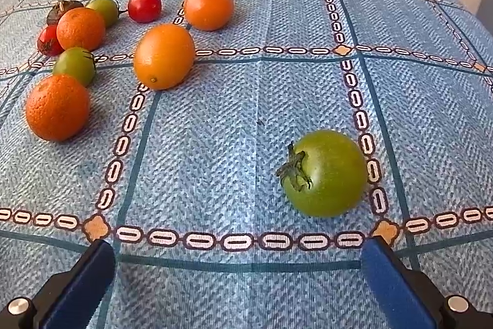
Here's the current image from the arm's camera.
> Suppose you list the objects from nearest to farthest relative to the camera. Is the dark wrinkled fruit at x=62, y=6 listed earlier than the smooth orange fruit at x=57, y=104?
No.
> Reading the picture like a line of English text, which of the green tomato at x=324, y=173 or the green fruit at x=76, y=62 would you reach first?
The green fruit.
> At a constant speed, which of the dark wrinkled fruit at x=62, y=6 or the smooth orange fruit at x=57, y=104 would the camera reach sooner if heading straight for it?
The smooth orange fruit.
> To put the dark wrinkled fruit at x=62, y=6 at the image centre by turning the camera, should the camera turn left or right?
Left.
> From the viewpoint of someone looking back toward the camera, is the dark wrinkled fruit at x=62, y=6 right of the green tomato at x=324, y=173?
Yes.
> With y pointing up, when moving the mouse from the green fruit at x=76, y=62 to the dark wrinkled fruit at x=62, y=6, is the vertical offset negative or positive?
Positive.
